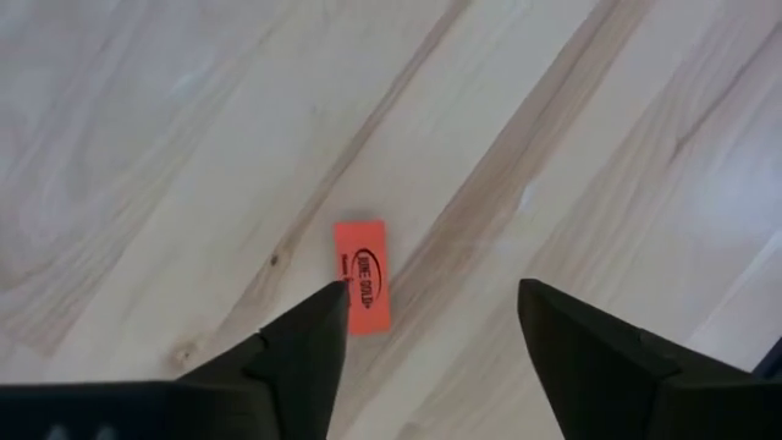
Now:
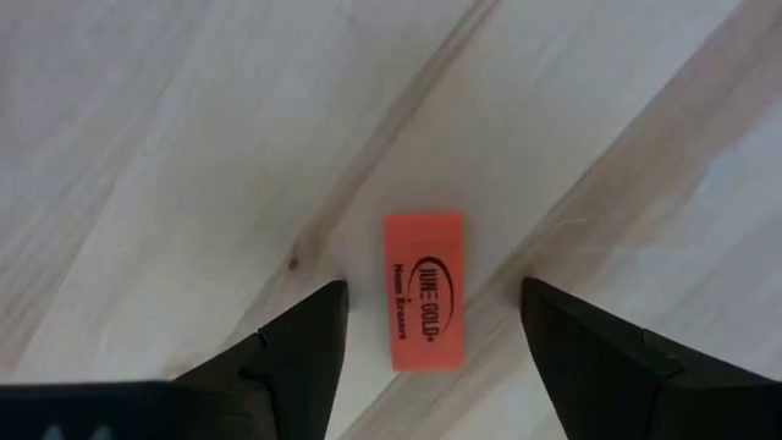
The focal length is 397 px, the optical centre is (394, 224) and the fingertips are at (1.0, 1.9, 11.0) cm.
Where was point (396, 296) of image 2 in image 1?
[344, 276]
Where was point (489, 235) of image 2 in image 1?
[401, 234]
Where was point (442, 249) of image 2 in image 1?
[372, 244]
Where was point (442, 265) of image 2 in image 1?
[372, 254]
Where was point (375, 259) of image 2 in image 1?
[329, 253]
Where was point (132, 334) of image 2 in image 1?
[150, 319]
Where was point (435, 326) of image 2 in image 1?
[370, 297]
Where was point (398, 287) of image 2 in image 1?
[345, 270]
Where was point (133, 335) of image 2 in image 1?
[151, 320]
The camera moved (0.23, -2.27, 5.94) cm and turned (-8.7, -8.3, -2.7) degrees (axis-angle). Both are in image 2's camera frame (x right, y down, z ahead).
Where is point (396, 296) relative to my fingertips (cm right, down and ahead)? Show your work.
Match in image 1: (344, 276)
Lens distortion: small
Corrected for the turn = (344, 276) rotated by (8.7, 8.3, 2.7) degrees = (401, 214)
Parallax in y = 214 - 296 = -82 px
Pixels from centre = 214 - 224 = -10 px
Depth = (focal length · move down - pixels from centre · move ahead) / parallax = (397 · (-2.27) - (-10) · 5.94) / (-82) = (-901.19 - (-59.4)) / (-82) = -841.79 / (-82) = 10.3 cm
Right of the camera = (x - centre x) · depth / focal length = (396 - 394) · 10.3 / 397 = 0.1 cm
Down from the camera = (y - centre y) · depth / focal length = (296 - 224) · 10.3 / 397 = 1.9 cm
From the fingertips = (right, down, depth) - fingertips = (0.1, 1.9, 10.3) - (1.0, 1.9, 11.0) = (-0.9, 0.0, -0.7) cm
If I closed now, would that point be between the fingertips? yes
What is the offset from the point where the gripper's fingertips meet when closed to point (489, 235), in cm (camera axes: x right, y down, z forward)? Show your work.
Match in image 1: (401, 234)
Lens distortion: small
Corrected for the turn = (401, 234) rotated by (8.7, 8.3, 2.7) degrees = (460, 175)
Parallax in y = 175 - 235 = -60 px
Pixels from centre = 175 - 224 = -49 px
Depth = (focal length · move down - pixels from centre · move ahead) / parallax = (397 · (-2.27) - (-49) · 5.94) / (-60) = (-901.19 - (-291.06)) / (-60) = -610.13 / (-60) = 10.2 cm
Right of the camera = (x - centre x) · depth / focal length = (489 - 394) · 10.2 / 397 = 2.4 cm
Down from the camera = (y - centre y) · depth / focal length = (235 - 224) · 10.2 / 397 = 0.3 cm
From the fingertips = (right, down, depth) - fingertips = (2.4, 0.3, 10.2) - (1.0, 1.9, 11.0) = (1.4, -1.6, -0.8) cm
If I closed now, would that point be between the fingertips? maybe
